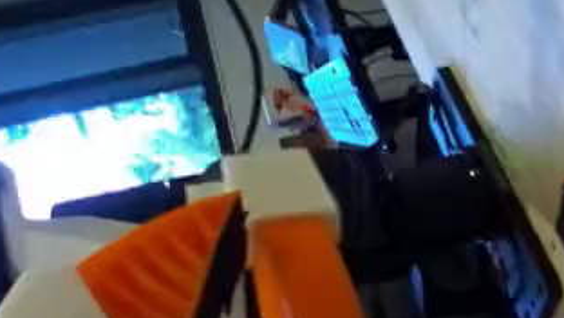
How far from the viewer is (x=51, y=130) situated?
8.254 feet

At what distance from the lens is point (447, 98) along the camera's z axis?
48.5cm

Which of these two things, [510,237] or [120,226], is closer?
[120,226]

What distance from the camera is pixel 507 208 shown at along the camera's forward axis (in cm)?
41.1

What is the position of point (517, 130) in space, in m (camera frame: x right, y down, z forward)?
(0.145, -0.017, 0.393)

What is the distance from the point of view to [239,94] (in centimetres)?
247.2

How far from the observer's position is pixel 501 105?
1.346 ft

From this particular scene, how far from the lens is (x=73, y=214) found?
0.37 metres

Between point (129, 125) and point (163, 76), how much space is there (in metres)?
0.22

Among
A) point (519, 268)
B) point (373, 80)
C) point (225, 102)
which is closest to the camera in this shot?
point (519, 268)

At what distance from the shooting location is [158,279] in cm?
14.2

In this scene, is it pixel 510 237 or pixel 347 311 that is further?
pixel 510 237

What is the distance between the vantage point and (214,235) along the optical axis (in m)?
0.16

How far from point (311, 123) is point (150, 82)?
39.72 inches

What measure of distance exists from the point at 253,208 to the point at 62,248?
137mm

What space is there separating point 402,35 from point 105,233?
368 millimetres

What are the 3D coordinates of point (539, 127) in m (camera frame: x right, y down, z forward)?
(0.147, -0.018, 0.361)

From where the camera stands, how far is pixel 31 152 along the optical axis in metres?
2.52

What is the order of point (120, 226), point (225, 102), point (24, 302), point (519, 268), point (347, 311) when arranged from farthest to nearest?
point (225, 102) > point (519, 268) > point (120, 226) > point (347, 311) > point (24, 302)

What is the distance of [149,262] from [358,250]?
277 mm

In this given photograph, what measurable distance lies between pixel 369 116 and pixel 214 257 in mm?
625

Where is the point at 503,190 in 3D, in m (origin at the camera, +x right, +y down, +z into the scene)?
(0.145, 0.021, 0.418)
